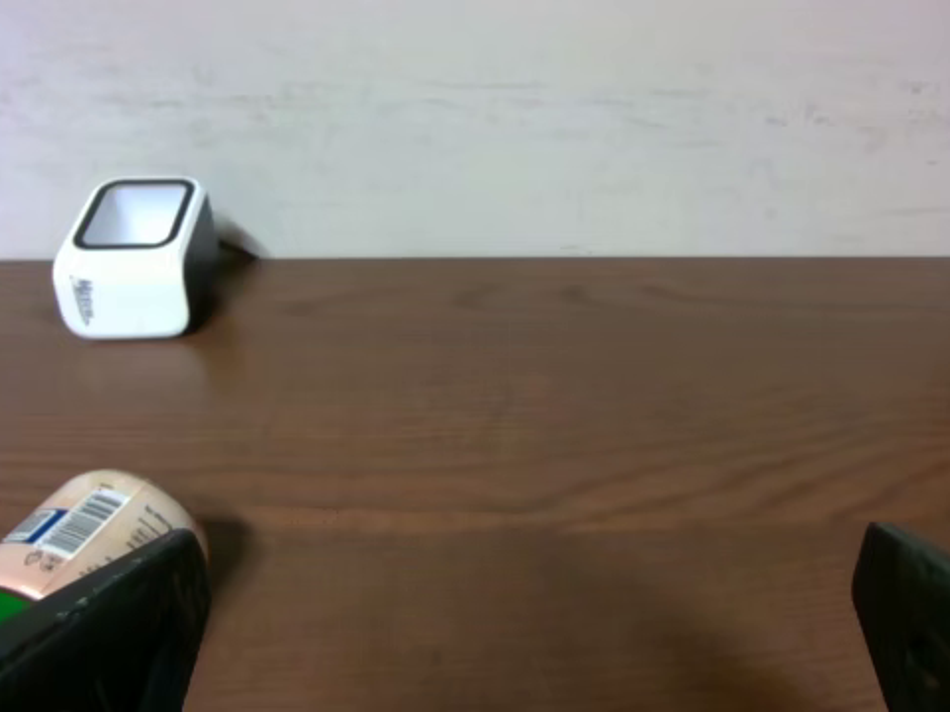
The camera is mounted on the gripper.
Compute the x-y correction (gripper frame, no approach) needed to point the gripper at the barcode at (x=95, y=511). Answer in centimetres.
left by 15.7 cm and down by 7.8 cm
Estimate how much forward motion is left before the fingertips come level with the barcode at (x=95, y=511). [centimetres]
11.5 cm
